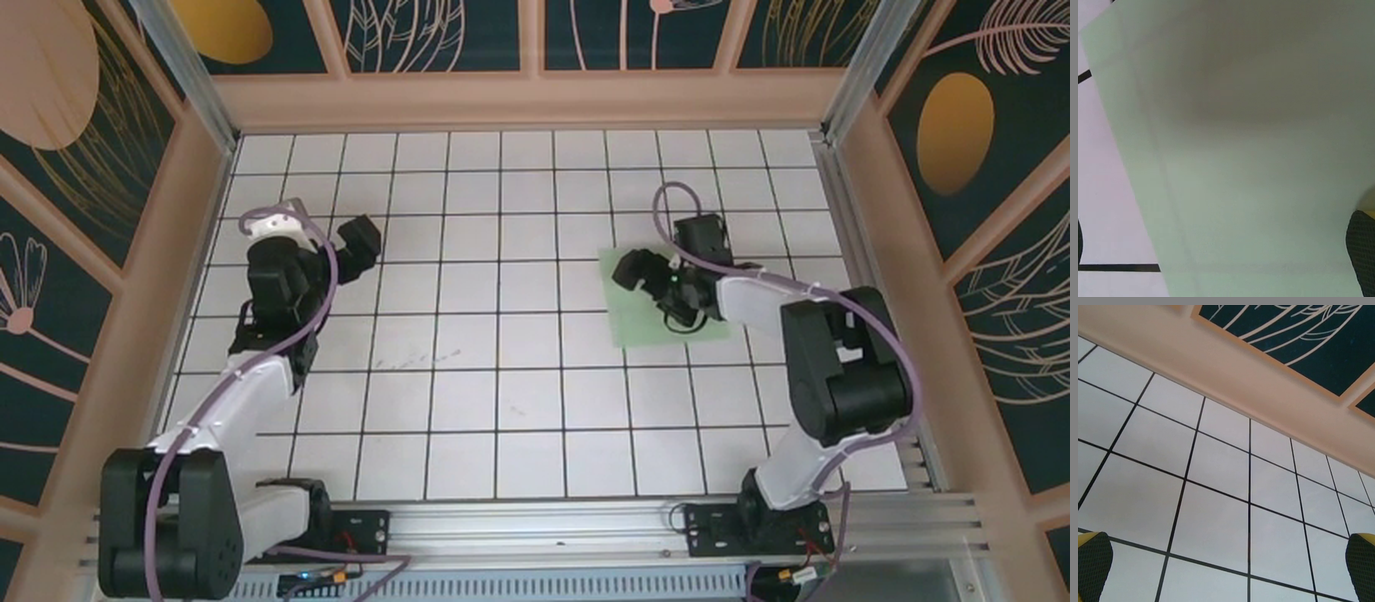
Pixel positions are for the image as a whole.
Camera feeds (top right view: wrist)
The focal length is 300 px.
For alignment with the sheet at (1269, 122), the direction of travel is right.
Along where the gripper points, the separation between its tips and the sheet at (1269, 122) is 1.0 inches.
